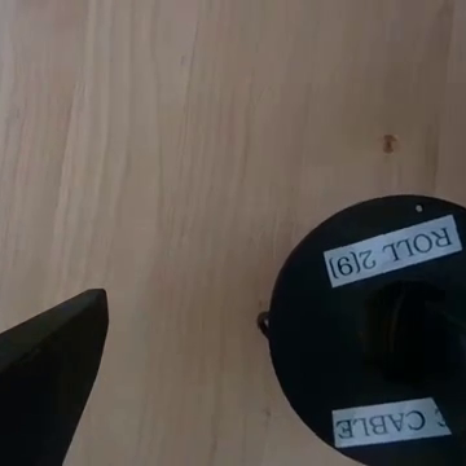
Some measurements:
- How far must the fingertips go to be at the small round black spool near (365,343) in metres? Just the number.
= 0.03
